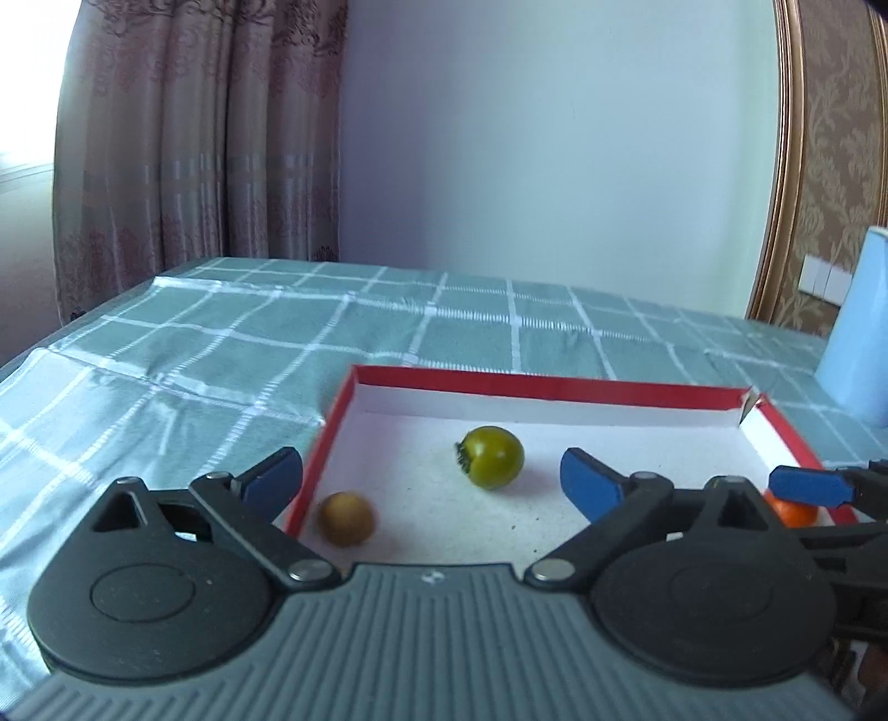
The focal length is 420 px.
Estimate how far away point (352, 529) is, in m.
0.17
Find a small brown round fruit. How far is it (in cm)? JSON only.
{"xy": [346, 519], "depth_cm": 16.7}
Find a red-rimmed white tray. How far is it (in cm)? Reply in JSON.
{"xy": [555, 389], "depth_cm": 26.9}
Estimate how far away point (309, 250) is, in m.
1.24
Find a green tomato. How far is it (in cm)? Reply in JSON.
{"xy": [492, 456], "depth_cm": 20.4}
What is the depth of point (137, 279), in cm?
69.5
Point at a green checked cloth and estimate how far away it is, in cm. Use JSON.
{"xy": [222, 344], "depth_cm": 34.0}
